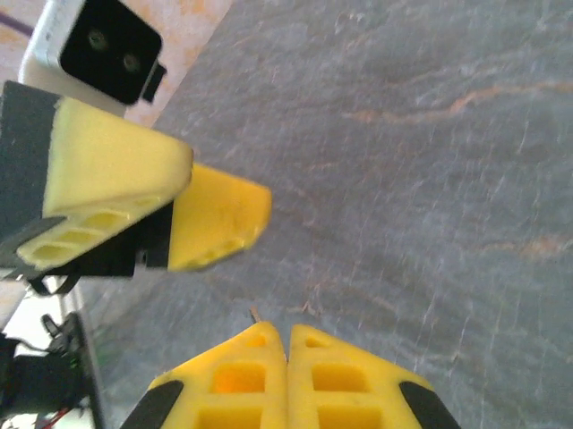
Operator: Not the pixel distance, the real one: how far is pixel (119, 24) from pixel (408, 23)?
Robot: Roughly 0.243m.
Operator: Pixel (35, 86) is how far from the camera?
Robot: Roughly 0.155m.
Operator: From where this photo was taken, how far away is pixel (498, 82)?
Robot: Roughly 0.231m.
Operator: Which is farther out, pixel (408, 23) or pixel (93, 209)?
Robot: Pixel (408, 23).
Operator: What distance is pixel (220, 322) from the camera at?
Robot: Roughly 0.309m.
